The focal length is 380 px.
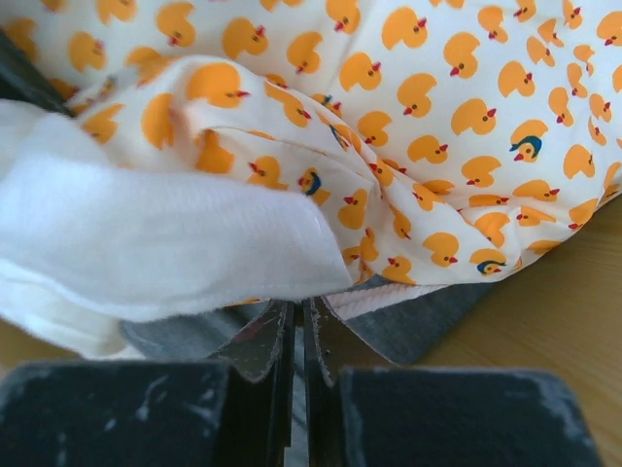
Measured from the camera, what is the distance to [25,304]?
14.1 cm

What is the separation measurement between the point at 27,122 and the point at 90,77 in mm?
37

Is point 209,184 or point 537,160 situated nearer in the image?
point 209,184

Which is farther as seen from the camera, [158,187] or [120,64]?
[120,64]

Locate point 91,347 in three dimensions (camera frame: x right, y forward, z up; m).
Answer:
(-0.091, 0.156, -0.046)

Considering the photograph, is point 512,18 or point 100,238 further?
point 512,18

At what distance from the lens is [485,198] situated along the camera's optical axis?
0.550ft

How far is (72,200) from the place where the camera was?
91 mm

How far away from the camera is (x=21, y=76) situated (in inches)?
5.09

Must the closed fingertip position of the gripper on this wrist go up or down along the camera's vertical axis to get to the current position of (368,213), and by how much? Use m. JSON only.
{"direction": "up", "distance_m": 0.030}

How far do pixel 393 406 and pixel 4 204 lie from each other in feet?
0.343

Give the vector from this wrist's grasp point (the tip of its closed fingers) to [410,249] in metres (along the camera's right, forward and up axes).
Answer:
(0.048, 0.020, 0.014)

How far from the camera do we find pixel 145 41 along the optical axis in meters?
0.138

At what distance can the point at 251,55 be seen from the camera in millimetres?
143

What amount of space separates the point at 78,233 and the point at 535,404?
98 millimetres

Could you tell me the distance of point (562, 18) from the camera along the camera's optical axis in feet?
0.560

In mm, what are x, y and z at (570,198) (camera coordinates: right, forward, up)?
(110, 160, 16)

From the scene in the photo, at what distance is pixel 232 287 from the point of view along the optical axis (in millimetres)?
100

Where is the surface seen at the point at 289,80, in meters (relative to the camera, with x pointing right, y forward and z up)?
(-0.009, 0.150, 0.062)

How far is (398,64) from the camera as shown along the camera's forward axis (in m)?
0.147

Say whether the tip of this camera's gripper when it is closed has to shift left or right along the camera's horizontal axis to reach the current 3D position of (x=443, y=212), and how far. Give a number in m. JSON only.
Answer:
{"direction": "right", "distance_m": 0.059}

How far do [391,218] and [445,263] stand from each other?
32 millimetres

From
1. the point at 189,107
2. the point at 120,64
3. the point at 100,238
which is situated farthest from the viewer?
the point at 120,64

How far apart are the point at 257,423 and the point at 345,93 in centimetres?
13.4

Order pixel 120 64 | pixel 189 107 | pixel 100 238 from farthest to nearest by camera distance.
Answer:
pixel 120 64 > pixel 189 107 > pixel 100 238

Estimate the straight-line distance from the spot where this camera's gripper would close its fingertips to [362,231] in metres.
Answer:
0.035
